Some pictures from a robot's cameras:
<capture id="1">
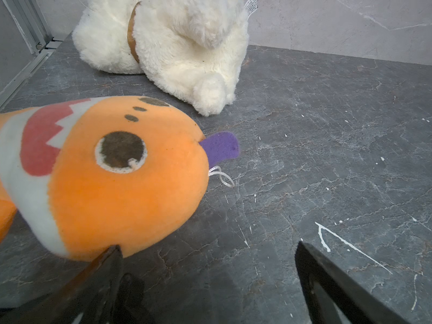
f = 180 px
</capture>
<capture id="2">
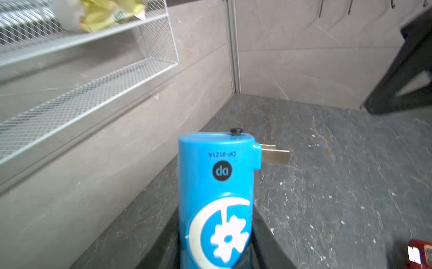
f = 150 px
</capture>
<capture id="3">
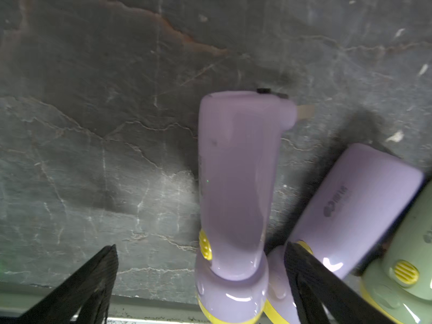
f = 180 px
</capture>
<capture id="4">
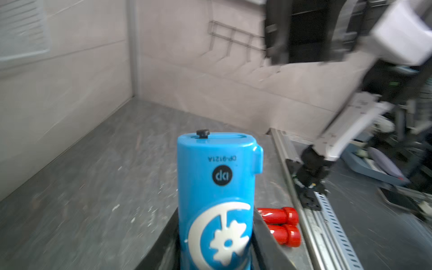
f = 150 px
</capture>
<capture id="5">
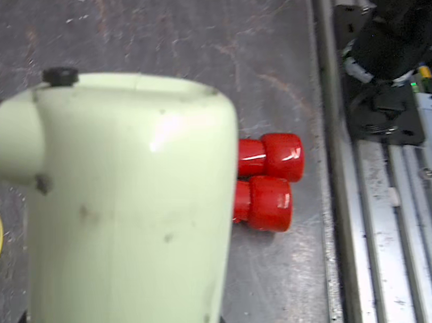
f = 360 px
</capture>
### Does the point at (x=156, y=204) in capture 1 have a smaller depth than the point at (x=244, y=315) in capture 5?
yes

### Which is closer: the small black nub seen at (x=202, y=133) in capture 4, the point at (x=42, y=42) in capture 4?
small black nub seen at (x=202, y=133) in capture 4

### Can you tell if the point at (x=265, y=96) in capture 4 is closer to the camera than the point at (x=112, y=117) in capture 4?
no

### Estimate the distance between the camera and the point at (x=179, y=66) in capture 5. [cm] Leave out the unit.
44.5

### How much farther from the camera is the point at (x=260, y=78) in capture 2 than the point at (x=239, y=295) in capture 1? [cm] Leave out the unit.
58.5

